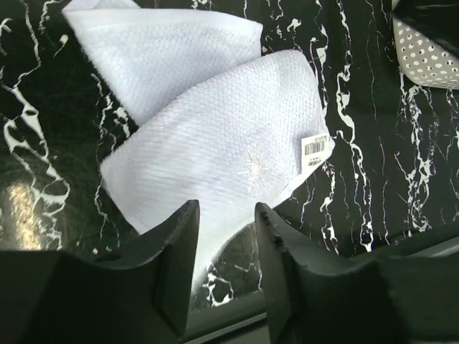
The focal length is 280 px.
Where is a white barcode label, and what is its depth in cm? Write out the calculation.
Pixel: (314, 146)
Opposite edges: (315, 135), (315, 165)
Size in pixels = 165 - 135 = 30 px
Physical size: about 3.3 cm
Depth = focal length * physical size / size in pixels = 280 * 3.3 / 30 = 30.8 cm
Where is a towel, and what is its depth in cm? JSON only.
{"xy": [150, 53], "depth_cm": 23.7}
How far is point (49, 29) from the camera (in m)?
0.220
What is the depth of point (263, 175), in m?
0.273
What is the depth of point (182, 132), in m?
0.226
